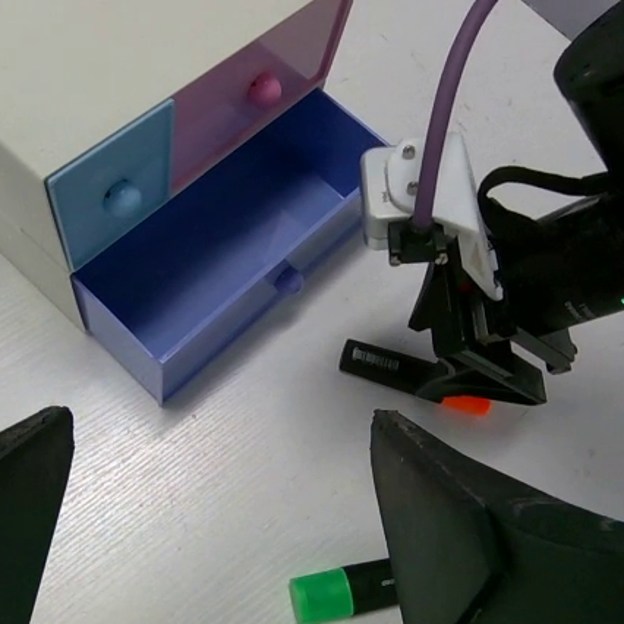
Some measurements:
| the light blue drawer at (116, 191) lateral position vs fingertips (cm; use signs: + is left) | +5.7 |
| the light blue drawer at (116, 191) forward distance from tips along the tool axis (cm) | 16.2 |
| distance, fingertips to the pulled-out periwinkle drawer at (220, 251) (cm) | 29.0 |
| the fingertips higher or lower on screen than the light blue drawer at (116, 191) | lower |
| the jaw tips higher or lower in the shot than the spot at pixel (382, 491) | higher |
